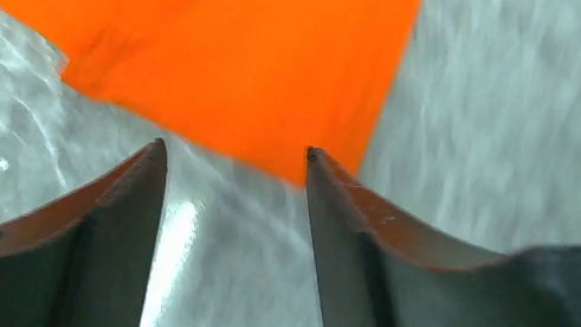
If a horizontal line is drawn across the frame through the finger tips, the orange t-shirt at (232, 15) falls above it.
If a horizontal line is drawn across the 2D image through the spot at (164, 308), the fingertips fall above it.
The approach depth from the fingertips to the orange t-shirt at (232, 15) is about 6.2 inches.
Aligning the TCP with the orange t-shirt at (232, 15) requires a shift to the left.
